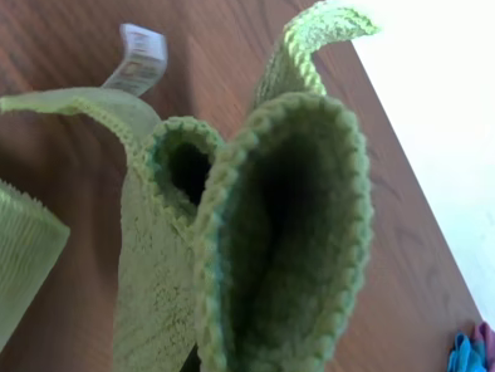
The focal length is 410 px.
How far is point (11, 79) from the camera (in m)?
0.23
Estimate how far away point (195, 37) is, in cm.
32.4
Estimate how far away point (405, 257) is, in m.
0.59
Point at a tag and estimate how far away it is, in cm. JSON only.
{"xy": [137, 74], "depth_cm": 27.8}
